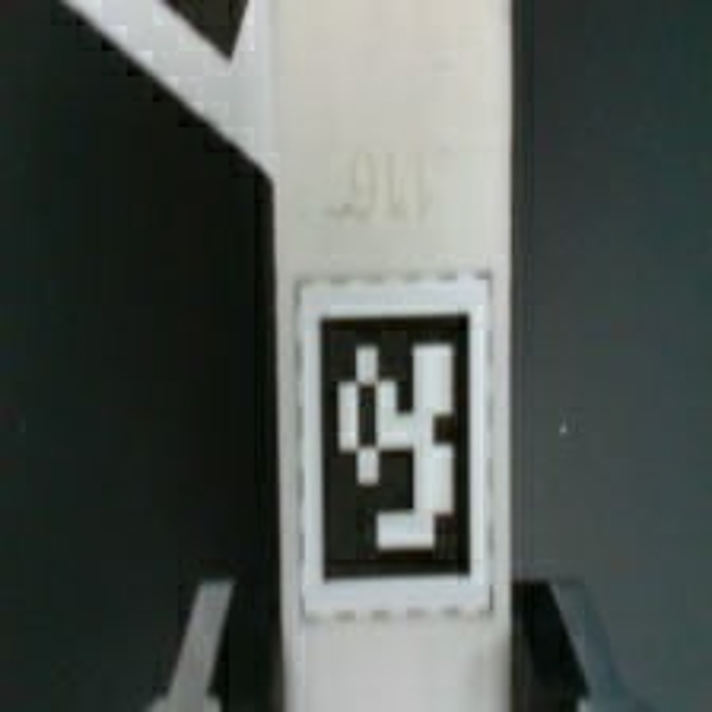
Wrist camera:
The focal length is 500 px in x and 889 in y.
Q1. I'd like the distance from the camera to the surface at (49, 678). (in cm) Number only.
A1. 11.3

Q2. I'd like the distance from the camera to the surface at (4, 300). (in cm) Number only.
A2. 11.7

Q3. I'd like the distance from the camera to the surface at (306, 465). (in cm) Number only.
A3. 6.9

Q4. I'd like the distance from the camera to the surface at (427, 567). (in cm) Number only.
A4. 7.0

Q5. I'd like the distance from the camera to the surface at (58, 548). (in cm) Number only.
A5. 11.5

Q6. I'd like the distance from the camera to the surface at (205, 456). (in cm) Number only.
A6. 12.5

